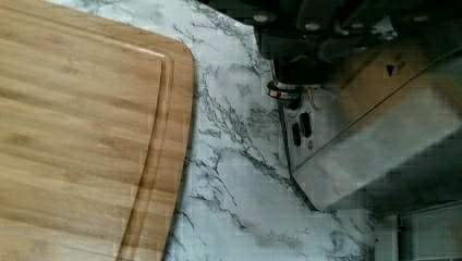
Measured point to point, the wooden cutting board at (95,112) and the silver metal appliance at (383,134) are 0.185 m apart.
